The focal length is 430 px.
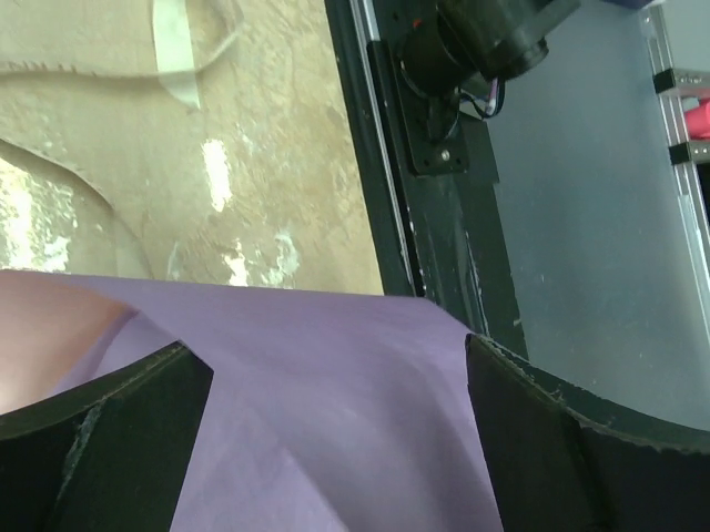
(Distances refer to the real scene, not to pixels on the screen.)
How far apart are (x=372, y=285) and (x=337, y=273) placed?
1.33 inches

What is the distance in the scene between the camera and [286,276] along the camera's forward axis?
0.331 metres

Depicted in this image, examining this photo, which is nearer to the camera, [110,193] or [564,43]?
[110,193]

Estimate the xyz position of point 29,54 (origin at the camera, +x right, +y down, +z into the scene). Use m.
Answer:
(-0.205, -0.132, 0.264)

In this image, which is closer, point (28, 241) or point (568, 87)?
point (28, 241)

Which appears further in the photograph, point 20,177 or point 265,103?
point 265,103

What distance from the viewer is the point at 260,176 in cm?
33.0

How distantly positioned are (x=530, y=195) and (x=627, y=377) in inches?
10.23

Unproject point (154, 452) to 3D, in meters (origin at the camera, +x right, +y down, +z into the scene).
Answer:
(-0.050, 0.044, 0.104)

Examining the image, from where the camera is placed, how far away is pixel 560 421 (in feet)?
0.261

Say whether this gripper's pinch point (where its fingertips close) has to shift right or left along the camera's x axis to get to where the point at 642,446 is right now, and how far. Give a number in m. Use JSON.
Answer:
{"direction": "right", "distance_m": 0.046}

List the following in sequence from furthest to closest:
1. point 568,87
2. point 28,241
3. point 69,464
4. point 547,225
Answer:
point 568,87 → point 547,225 → point 28,241 → point 69,464

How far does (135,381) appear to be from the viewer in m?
0.097

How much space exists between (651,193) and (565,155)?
0.191 meters

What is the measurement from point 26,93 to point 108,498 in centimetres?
27.9

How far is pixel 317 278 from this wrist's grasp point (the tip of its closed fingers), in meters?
0.198

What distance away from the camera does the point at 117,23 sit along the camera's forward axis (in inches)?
11.47

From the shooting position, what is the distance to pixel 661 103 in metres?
0.653

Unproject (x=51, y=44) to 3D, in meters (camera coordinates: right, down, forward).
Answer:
(-0.196, -0.142, 0.270)

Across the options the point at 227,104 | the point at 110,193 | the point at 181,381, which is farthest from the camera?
the point at 227,104

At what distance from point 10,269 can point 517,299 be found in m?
0.411

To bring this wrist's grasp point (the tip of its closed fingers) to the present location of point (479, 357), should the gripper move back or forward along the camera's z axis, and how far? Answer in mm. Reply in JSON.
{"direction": "back", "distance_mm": 19}

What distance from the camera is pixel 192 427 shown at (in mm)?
128

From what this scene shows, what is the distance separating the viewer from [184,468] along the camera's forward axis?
12.1cm

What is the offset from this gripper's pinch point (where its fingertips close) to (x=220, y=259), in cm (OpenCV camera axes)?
(-9.3, -3.1, 15.9)

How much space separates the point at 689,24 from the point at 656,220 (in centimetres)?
31.2

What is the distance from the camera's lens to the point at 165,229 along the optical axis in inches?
11.47
